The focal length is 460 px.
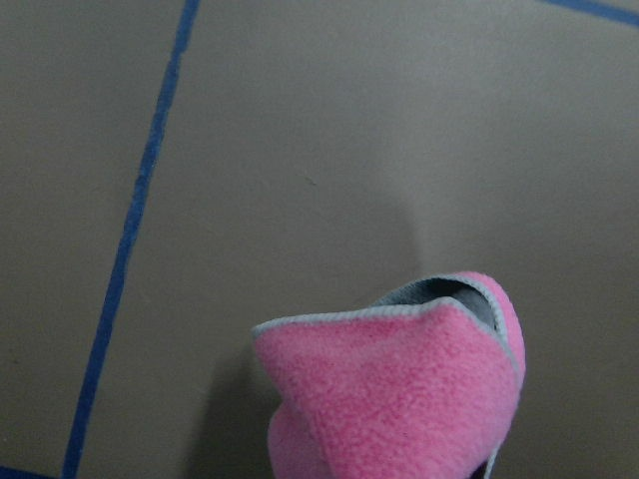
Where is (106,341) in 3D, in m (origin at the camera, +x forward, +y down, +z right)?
(0.306, 0.069, -0.142)

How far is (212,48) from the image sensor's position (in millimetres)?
314

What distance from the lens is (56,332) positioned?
0.305 m

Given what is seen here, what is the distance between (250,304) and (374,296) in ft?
0.276

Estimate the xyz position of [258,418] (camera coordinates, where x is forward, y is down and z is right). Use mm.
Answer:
(308, 121, -42)

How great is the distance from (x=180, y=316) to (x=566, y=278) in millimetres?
263

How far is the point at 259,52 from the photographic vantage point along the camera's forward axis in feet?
1.032

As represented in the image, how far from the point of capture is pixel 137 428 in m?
0.305

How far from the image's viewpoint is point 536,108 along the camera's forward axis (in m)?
0.319

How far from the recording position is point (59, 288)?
0.306m

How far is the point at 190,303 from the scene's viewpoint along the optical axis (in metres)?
0.308

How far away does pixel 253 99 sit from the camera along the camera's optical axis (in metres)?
0.313

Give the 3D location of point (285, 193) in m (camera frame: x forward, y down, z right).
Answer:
(0.312, -0.030, -0.024)

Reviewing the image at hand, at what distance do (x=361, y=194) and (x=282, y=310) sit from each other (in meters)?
0.096

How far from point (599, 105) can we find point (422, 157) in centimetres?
13.0

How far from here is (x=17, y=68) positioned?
0.309 m

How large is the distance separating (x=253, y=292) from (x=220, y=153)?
0.097m

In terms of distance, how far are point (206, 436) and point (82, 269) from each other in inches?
5.44
